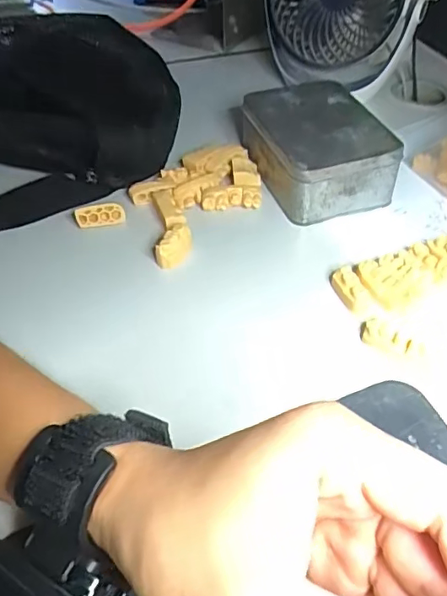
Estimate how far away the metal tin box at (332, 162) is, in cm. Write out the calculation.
Opposite edges: (242, 142), (403, 143)
Real span ~ 13.3 cm
Span in the image = sqrt((403 - 242)**2 + (143 - 142)**2) = 161 px
Focal length ~ 530 px
Depth = focal length * real span / span in the image = 530 * 13.3 / 161 = 43.8 cm
